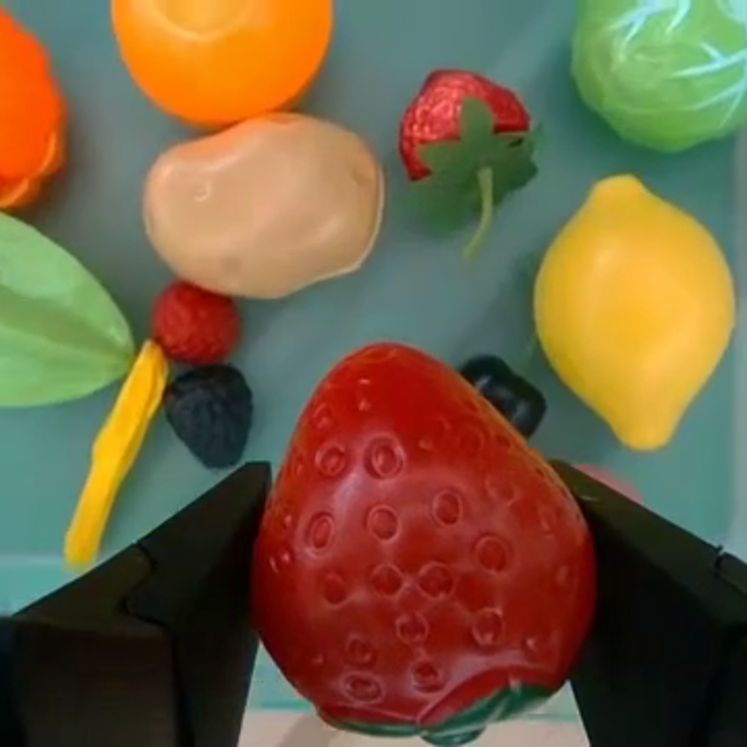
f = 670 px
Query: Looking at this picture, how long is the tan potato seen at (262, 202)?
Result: 5.6 cm
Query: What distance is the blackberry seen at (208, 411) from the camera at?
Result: 16.9 cm
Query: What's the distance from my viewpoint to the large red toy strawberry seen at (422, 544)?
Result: 7.0 cm
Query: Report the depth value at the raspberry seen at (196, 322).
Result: 16.5 cm
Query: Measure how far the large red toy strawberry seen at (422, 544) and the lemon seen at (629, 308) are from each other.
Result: 10.0 cm
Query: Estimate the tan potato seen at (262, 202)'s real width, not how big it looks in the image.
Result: 3.9 cm
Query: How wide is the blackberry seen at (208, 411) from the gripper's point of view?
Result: 2.2 cm
